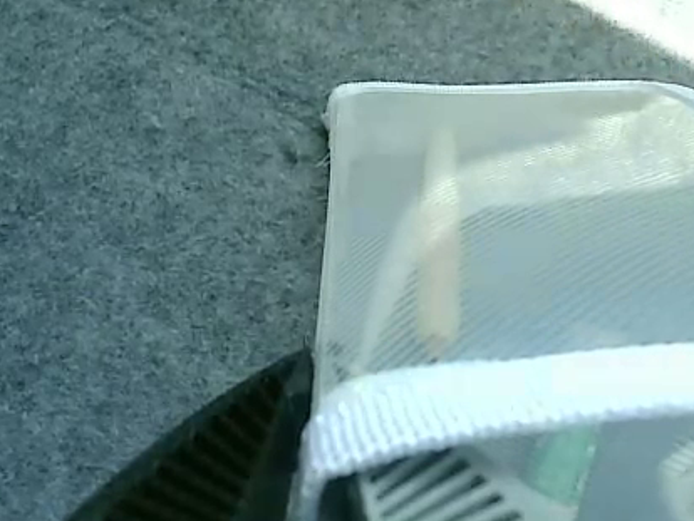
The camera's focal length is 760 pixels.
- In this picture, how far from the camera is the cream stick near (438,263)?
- 265 mm
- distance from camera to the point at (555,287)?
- 260 mm
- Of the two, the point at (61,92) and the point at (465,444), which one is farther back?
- the point at (61,92)
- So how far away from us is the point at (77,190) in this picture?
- 285 mm
